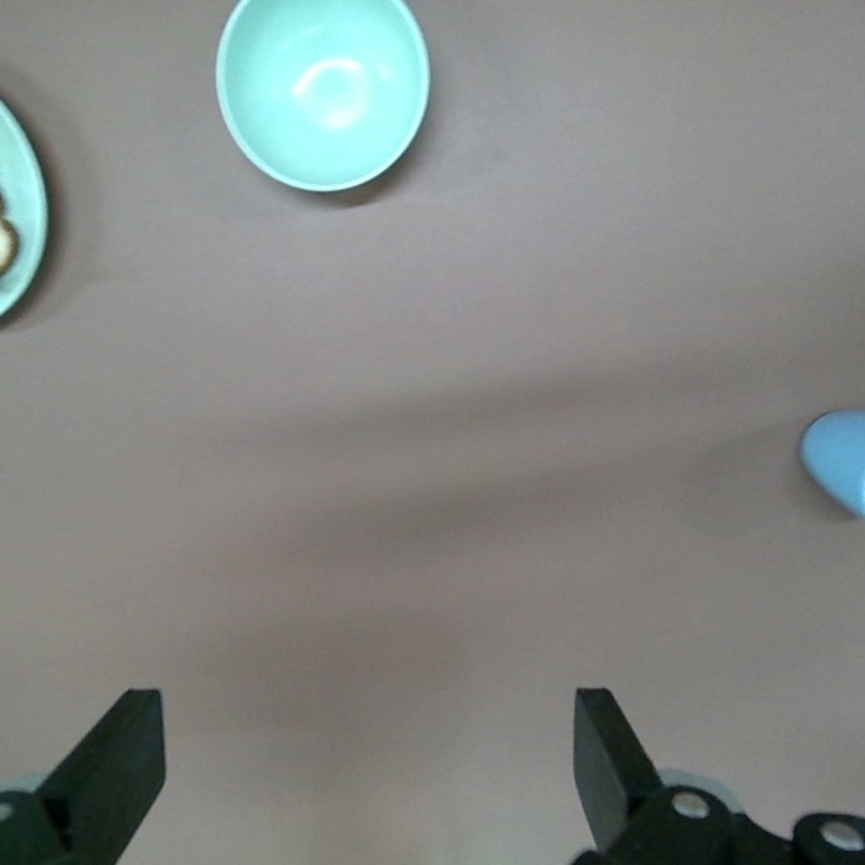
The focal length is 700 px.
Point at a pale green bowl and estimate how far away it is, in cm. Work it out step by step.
Location: (323, 80)
Endpoints: (218, 95), (427, 95)
Size in the image = 427 - 218 = 209 px
Actual size ≈ 13.5 cm
Distance from the camera = focal length × actual size / size in the image = 700 × 13.5 / 209 = 45.2 cm
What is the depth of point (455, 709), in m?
0.616
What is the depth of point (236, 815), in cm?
65.0
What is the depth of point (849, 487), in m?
0.476
